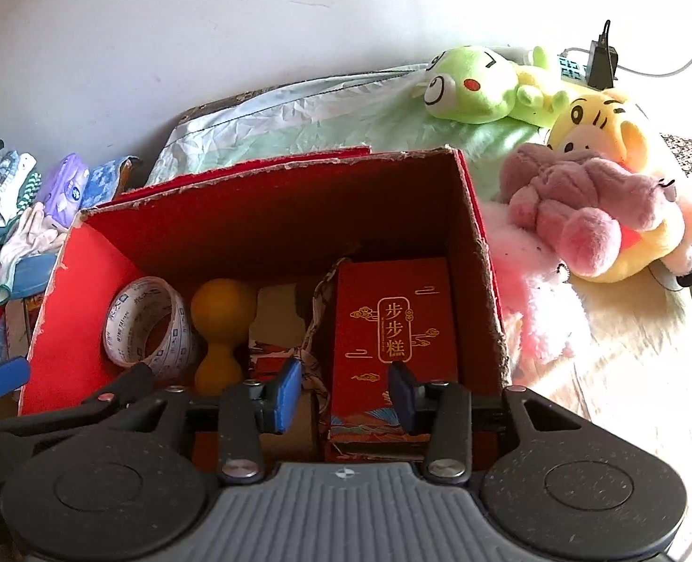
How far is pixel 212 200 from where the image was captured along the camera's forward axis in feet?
0.727

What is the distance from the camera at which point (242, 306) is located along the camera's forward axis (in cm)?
25.5

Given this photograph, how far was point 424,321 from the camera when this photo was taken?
0.757 ft

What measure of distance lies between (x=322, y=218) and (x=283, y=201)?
0.098 feet

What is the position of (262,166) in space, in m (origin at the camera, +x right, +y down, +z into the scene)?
(-0.051, -0.071, 0.205)

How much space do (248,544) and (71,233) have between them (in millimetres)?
282

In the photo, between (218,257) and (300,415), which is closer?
(300,415)

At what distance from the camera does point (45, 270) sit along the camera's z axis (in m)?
0.368

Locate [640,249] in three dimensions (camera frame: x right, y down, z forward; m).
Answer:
(0.240, -0.026, 0.212)

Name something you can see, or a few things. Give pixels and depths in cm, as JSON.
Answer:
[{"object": "red gift carton", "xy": [393, 331], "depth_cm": 23.1}, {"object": "green plush frog", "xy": [478, 87], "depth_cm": 31.5}]

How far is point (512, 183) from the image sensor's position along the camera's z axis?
0.261 m

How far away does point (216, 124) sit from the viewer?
1.524 feet

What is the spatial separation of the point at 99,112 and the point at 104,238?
1.503 feet

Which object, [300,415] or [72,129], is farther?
[72,129]

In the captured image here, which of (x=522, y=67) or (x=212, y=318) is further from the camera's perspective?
(x=522, y=67)

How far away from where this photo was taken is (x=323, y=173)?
0.205 m

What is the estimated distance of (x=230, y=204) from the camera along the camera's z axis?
0.226 m

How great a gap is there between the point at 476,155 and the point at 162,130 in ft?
1.821
